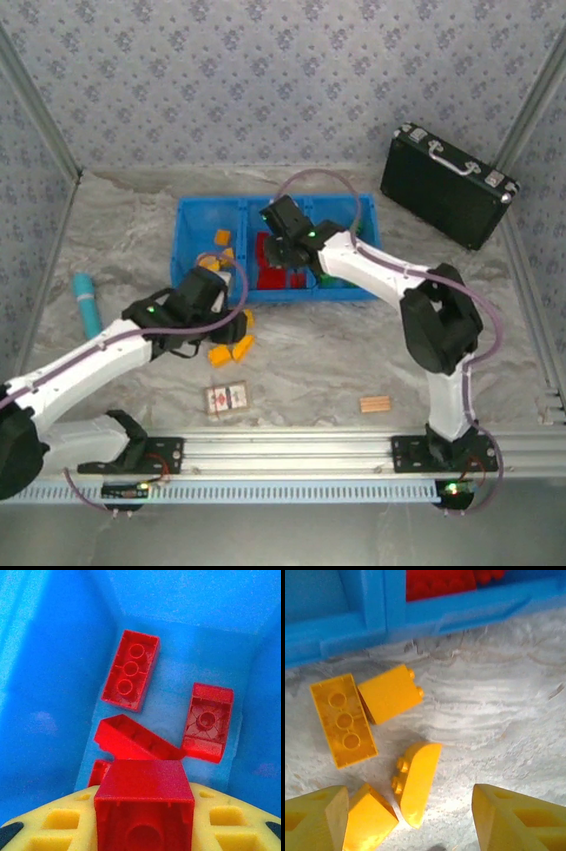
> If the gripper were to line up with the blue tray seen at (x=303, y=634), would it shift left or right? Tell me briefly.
Left for the blue tray seen at (x=303, y=634).
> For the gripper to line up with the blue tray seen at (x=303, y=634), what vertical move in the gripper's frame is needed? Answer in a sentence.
Moving 5 centimetres up aligns it.
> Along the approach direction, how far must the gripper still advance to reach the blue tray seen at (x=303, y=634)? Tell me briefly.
7 centimetres more.
